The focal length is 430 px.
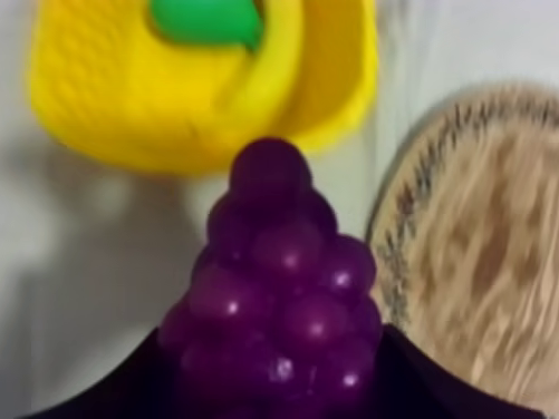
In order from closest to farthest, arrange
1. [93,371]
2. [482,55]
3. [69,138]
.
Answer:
[69,138], [93,371], [482,55]

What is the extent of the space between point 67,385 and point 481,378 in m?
0.360

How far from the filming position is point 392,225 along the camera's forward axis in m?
0.333

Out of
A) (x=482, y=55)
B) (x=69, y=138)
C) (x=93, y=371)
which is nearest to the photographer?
(x=69, y=138)

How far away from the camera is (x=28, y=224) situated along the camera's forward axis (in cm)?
32.2

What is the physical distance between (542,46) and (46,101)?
1.501ft

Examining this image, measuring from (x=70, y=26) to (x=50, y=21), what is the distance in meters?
0.027

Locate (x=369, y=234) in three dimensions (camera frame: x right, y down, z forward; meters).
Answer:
(0.072, 0.020, 0.338)

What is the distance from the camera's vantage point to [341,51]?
0.259 meters

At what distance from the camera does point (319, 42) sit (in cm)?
28.5

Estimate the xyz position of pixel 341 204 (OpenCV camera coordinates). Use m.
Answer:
(0.050, -0.004, 0.345)

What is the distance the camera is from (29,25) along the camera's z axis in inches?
12.75

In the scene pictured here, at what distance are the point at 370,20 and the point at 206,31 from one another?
0.128 m

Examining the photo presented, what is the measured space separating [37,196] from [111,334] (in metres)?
0.132

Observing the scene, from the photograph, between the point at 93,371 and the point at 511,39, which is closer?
the point at 93,371

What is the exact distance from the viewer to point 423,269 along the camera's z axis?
0.331 m

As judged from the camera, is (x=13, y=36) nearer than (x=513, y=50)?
Yes

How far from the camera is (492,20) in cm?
36.8

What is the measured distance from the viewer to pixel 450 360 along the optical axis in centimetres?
32.8

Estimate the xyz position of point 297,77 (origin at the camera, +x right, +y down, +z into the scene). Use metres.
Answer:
(0.013, -0.096, 0.303)

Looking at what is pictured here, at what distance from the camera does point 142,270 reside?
32.6 cm

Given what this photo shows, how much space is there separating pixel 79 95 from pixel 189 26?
9.7 centimetres

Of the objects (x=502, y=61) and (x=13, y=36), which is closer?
(x=13, y=36)
